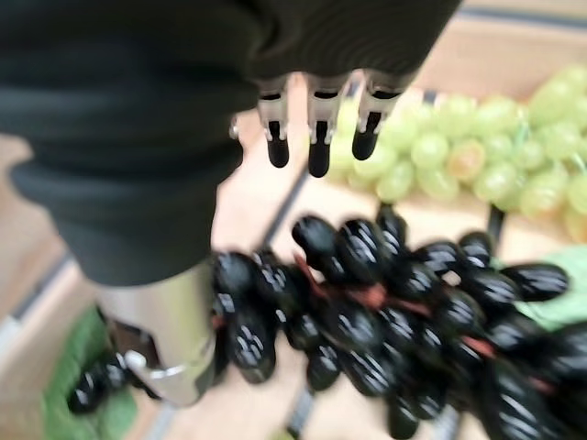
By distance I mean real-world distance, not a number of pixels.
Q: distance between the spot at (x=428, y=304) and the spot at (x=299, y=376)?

0.089 m

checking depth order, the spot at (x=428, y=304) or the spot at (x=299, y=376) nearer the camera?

the spot at (x=428, y=304)

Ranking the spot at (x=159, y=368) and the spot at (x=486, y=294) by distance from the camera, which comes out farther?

the spot at (x=486, y=294)

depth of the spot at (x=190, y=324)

0.085 m

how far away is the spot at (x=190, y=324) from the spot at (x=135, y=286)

0.020 m

